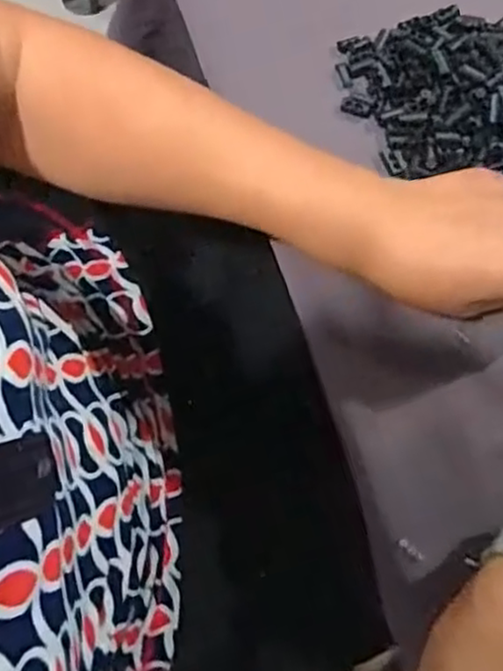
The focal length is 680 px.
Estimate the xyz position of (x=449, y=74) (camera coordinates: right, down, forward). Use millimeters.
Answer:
(130, -173, 424)

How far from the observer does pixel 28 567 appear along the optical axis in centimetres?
27.4

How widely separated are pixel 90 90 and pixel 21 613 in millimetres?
218

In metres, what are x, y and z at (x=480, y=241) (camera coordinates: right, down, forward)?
(0.114, -0.051, 0.341)

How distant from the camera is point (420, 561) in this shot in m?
0.401

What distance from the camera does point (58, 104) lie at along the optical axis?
30.5cm

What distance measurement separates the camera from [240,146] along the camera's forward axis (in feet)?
1.096

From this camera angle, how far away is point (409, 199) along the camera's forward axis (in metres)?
0.344

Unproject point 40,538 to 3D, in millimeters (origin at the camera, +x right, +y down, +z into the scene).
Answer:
(-82, 73, 282)

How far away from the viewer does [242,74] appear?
0.433 meters

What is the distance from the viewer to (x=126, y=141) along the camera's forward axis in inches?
12.63

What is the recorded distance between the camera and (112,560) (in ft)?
1.234

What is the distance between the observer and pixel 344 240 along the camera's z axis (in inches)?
13.68
